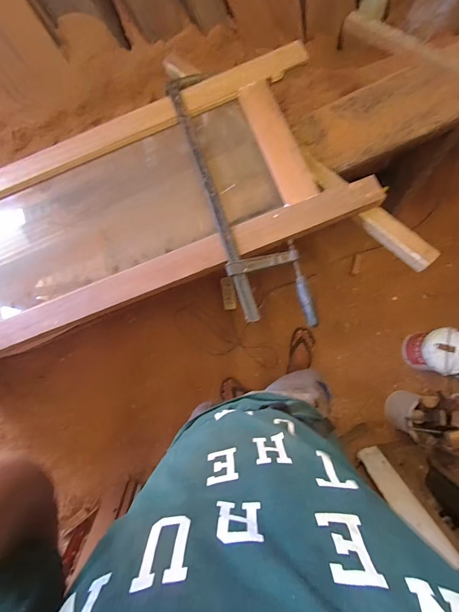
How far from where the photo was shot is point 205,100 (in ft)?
2.66

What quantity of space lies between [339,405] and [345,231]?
78.8 centimetres

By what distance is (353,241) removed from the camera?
1408 millimetres

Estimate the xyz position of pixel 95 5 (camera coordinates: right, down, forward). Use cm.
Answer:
(-44.9, -100.8, 101.4)

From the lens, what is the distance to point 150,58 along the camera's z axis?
1063 mm

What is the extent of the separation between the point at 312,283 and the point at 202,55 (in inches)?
39.29

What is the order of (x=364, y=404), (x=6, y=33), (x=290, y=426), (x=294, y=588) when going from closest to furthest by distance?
(x=294, y=588) < (x=290, y=426) < (x=6, y=33) < (x=364, y=404)

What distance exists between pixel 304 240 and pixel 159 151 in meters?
0.81

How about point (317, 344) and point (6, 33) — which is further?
point (317, 344)

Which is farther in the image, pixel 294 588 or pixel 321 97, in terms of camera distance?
pixel 321 97

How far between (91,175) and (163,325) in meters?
0.82

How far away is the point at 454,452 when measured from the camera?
1.09m

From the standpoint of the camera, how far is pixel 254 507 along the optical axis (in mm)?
280

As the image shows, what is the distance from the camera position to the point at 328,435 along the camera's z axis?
21.25 inches

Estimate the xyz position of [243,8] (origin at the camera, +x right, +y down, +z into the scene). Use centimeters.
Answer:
(4.9, -101.5, 103.2)

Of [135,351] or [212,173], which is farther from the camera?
[135,351]

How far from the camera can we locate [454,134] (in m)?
0.85

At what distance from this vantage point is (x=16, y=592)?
24.3cm

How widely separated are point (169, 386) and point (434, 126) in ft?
4.60

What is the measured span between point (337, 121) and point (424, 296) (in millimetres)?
1011

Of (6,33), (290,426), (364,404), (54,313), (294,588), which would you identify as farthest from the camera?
(364,404)

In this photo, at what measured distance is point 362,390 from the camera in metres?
1.42

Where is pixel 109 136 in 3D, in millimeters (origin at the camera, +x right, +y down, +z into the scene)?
(-331, -467, 837)
